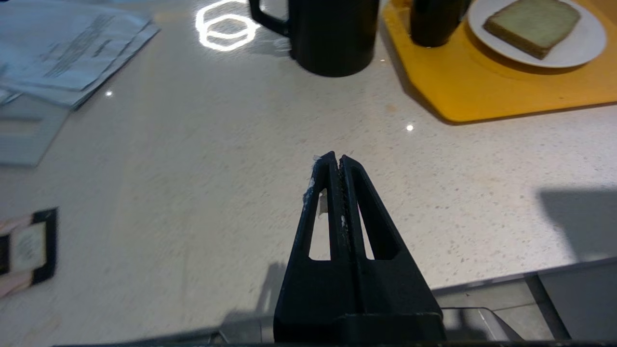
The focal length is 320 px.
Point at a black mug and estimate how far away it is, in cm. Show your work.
Location: (435, 15)
Edges: (410, 23), (459, 23)
Apparent size = 459 - 410 = 49 px
Real size: about 7.3 cm
Distance = focal length * real size / apparent size = 320 * 7.3 / 49 = 47.7 cm
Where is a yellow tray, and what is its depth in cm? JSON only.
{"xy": [478, 87], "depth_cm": 46.2}
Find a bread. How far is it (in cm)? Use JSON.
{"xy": [532, 23], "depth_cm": 49.9}
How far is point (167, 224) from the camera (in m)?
0.358
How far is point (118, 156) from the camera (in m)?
0.409
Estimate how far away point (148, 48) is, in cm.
52.5
